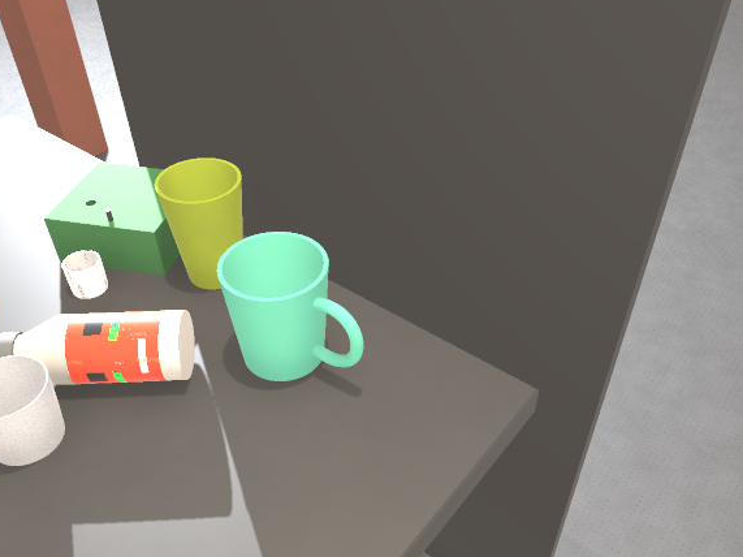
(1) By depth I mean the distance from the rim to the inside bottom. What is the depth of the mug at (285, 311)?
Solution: ~9 cm.
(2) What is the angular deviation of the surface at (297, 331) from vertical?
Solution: ~5 degrees.
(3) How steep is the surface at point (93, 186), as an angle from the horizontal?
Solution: ~0 degrees.
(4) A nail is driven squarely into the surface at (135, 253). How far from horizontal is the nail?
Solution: ~0 degrees.
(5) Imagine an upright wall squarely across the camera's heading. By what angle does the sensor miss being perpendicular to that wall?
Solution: ~50 degrees.
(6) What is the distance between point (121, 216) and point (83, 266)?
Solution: ~6 cm.
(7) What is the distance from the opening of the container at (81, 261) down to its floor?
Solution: ~3 cm.
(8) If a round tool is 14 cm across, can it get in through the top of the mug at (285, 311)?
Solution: Nope.
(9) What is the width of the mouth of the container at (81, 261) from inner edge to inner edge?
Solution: ~3 cm.
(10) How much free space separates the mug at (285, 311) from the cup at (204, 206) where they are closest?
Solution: ~5 cm.
